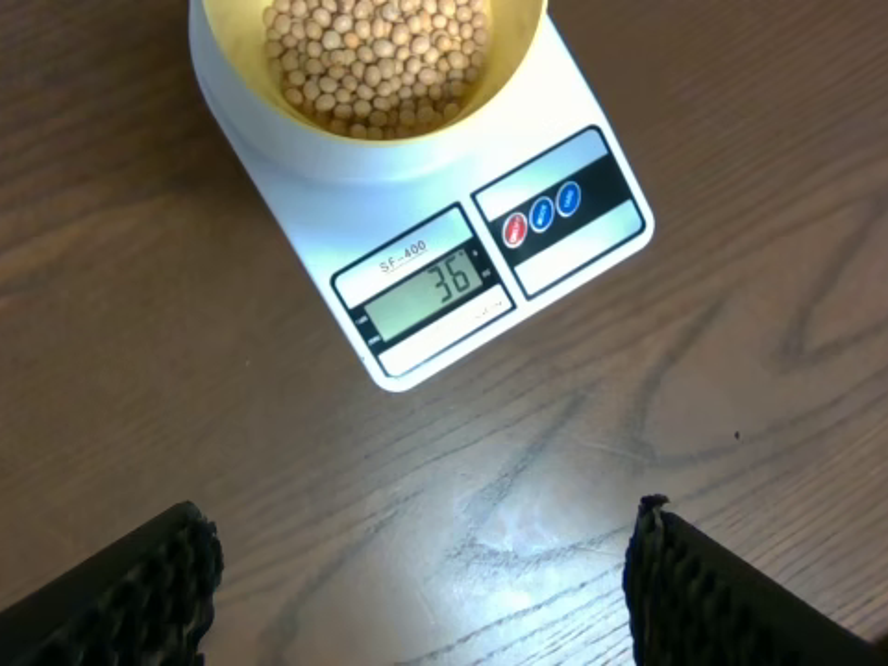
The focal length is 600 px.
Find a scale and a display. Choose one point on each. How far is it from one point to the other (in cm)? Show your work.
Scale: pixel (450, 230), depth ≈ 26.8 cm
Display: pixel (446, 280), depth ≈ 27.1 cm
Offset in the image plane ≈ 2.2 cm
Depth offset = 27.1 - 26.8 = 0.3 cm
Straight-line distance = √(offset in the image plane² + depth offset²) = √(2.2² + 0.3²) = 2.2 cm
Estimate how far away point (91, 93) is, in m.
0.276
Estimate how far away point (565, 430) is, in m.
0.295
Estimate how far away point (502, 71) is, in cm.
22.6
